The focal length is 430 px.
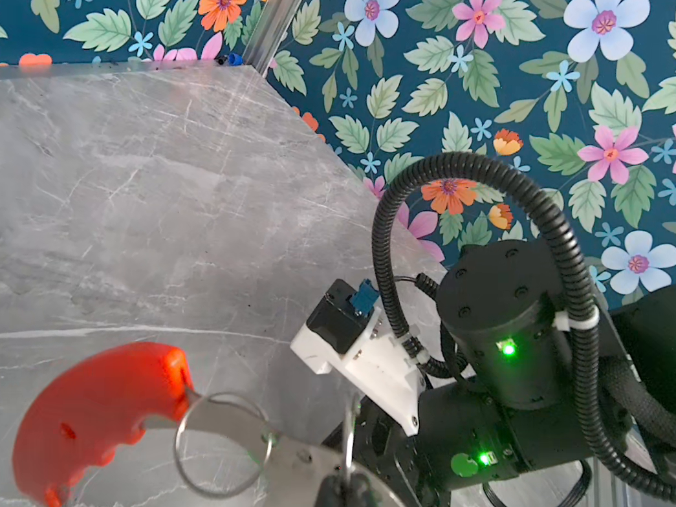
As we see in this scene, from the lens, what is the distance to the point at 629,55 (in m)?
0.52

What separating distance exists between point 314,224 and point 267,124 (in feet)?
0.55

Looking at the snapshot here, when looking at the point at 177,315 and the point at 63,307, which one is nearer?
the point at 63,307

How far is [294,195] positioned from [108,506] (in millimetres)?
360

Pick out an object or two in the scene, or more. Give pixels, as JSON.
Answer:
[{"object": "small silver ring", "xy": [224, 443]}]

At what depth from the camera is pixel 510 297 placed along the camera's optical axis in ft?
0.64

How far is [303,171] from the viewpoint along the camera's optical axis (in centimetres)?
59.1

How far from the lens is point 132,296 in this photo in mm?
342

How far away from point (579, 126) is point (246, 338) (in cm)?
49.9

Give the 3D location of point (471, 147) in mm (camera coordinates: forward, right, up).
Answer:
(639, 199, 148)

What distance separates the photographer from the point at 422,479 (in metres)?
0.24

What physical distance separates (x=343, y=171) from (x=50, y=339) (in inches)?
17.24

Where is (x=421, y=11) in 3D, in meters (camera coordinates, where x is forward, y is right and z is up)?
(0.602, 0.117, 0.318)

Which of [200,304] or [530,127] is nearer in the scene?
[200,304]

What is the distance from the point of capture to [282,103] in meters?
0.66

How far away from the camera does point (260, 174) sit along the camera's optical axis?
531mm

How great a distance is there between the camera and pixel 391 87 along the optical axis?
660mm

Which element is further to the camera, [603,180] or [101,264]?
[603,180]
